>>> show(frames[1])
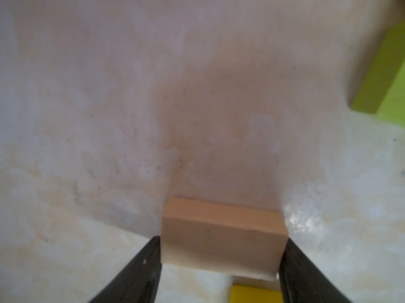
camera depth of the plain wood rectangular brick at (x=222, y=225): 3.1 inches
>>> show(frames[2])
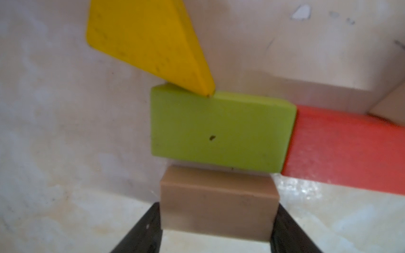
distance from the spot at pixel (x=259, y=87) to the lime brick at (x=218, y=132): 1.1 inches
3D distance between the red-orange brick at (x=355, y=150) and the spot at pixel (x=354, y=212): 2.0 inches
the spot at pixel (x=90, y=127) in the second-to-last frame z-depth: 3.5 inches
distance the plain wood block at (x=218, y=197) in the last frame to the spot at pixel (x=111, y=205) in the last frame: 3.0 inches
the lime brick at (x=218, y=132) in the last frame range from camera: 2.7 inches
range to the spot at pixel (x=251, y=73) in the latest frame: 2.8 inches
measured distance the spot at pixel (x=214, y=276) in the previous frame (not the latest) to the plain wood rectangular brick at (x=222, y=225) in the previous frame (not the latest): 2.0 inches
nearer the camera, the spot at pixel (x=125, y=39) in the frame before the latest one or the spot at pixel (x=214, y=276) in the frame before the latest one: The spot at pixel (x=125, y=39) in the frame before the latest one
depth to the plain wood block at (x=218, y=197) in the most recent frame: 3.2 inches
